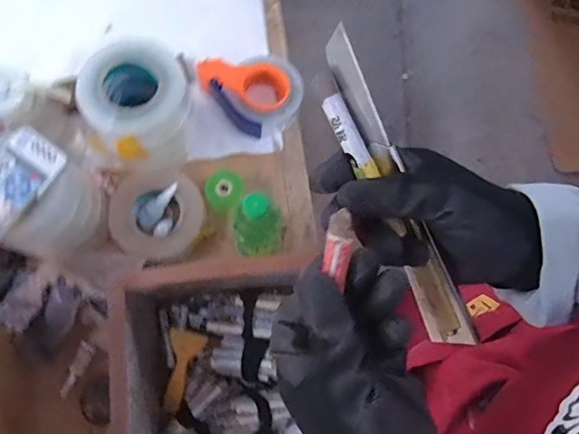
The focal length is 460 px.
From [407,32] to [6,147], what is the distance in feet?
4.26

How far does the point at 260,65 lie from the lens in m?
0.76

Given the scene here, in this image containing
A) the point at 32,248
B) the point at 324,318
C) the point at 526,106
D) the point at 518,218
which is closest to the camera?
the point at 324,318

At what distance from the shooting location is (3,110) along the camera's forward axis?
0.60 m

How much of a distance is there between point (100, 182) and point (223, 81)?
253 millimetres

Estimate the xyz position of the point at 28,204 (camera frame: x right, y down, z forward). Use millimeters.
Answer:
(-325, -15, 558)

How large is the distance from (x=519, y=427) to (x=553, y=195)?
0.14 metres

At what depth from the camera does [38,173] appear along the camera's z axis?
56.0 cm

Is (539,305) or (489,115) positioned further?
(489,115)

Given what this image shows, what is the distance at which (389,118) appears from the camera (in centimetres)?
159.7

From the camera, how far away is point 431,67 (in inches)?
59.53

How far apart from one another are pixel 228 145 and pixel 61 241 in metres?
0.30

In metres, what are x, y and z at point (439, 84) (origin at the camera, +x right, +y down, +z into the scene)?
(0.480, -0.427, 1.515)

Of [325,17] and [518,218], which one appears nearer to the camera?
[518,218]

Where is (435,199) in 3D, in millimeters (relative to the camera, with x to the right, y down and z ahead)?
(79, -9, 256)

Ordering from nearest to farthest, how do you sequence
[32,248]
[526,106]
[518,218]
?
[518,218]
[32,248]
[526,106]

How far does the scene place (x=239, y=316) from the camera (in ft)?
2.05

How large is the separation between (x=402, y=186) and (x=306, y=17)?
1.41m

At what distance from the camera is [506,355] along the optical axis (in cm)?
40.5

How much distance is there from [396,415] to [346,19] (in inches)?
58.69

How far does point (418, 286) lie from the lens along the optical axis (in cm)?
30.9

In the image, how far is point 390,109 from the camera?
62.26 inches

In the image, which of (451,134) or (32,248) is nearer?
(32,248)
